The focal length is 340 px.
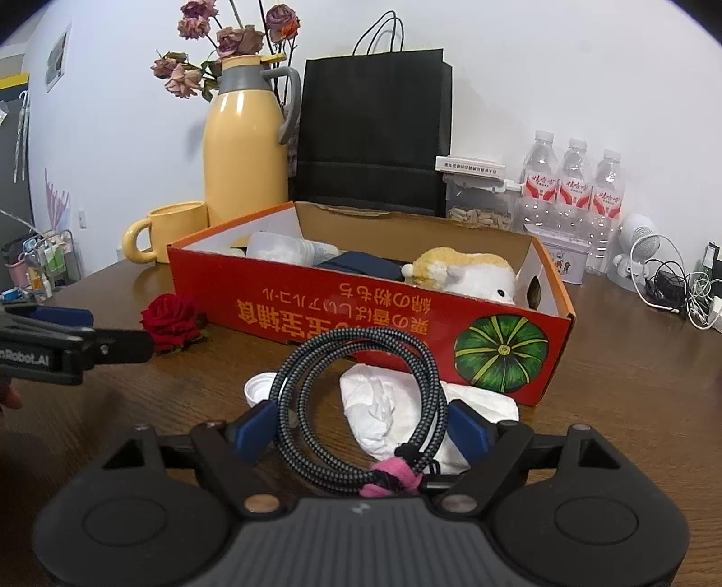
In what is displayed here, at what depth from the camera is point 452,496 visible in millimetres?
59

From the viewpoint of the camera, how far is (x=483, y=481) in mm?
64

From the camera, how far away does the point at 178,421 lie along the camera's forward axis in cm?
18.1

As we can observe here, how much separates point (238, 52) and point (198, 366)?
1.684 feet

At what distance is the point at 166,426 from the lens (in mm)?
176

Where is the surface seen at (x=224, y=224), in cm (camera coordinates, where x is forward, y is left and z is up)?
(32.9, 14.8, 10.9)

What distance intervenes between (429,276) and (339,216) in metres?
0.18

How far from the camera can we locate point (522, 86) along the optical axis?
1.393 feet

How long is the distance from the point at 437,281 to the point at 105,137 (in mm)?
1356

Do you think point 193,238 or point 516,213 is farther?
point 516,213

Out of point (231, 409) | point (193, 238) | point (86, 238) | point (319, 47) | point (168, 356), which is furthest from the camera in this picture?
point (86, 238)

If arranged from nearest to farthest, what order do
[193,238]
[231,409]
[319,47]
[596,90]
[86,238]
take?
[231,409]
[193,238]
[596,90]
[319,47]
[86,238]

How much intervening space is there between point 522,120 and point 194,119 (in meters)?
0.79

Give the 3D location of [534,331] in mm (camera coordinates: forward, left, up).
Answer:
(178, -100, -4)

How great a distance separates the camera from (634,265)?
0.43 m

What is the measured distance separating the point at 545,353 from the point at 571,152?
46.7 cm

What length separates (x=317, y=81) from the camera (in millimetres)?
466

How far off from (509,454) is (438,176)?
46.9cm

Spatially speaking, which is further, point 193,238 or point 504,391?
point 193,238

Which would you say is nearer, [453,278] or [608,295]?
[453,278]

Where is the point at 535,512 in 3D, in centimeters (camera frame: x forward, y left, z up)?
(4.9, -3.2, -3.4)

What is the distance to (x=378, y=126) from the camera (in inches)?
18.28

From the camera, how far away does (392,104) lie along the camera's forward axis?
43.8 centimetres
